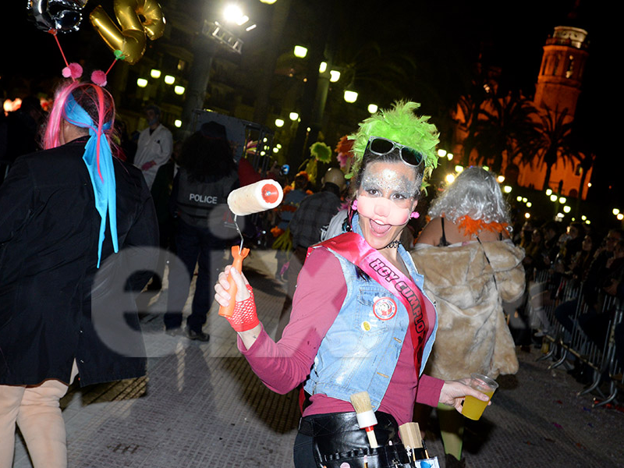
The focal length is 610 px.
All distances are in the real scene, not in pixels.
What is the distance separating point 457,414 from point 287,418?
5.12ft

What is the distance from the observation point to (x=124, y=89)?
55781mm

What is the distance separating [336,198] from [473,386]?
4.97 meters

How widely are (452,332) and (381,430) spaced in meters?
2.36

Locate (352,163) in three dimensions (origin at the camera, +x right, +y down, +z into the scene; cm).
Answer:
(18, -31, 262)

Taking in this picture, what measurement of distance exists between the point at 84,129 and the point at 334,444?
1939 millimetres

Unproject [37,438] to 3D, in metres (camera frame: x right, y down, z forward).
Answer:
(-1.21, 0.90, 2.65)

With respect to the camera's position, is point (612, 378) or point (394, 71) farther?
point (394, 71)

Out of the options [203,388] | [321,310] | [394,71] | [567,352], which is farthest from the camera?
[394,71]

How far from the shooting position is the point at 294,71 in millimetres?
38301

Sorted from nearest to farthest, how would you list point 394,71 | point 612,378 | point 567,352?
1. point 612,378
2. point 567,352
3. point 394,71

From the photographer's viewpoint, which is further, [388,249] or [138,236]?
[138,236]

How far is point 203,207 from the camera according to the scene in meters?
6.45

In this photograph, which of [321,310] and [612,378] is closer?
[321,310]

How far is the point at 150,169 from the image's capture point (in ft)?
29.1

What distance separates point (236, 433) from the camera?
4731 millimetres

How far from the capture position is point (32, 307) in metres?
2.60

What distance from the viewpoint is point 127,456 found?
398 cm

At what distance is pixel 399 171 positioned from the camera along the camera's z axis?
2.38 meters

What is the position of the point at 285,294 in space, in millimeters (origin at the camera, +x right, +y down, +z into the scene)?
(-468, 1082, 10831)

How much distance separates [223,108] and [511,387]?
58745mm

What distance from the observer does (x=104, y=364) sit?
2808mm

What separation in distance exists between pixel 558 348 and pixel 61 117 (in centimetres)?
897
